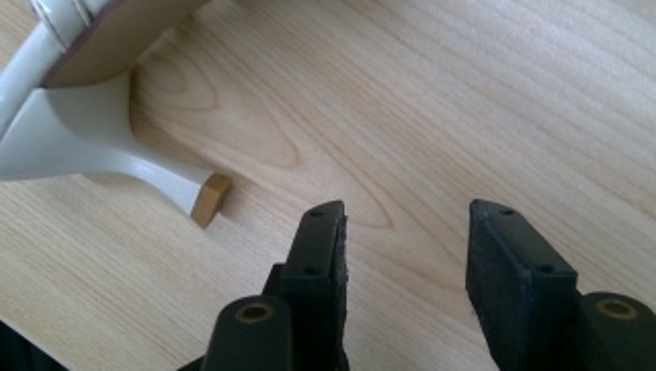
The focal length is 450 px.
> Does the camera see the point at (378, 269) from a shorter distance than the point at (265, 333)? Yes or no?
No
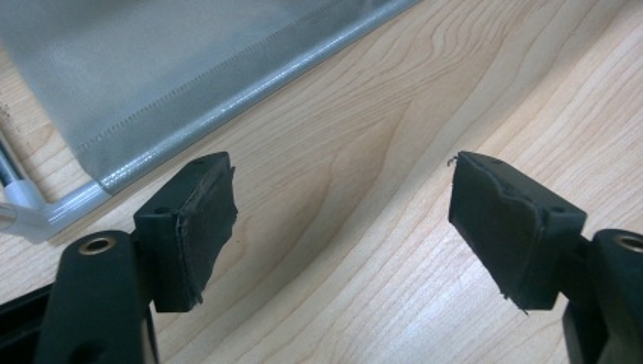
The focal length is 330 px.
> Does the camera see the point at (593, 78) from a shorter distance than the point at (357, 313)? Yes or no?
No
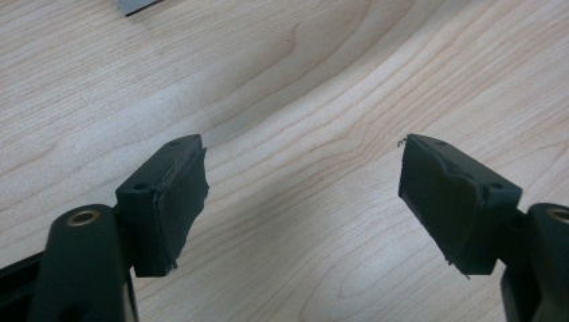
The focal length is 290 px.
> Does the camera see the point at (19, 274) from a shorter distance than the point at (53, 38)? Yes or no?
Yes
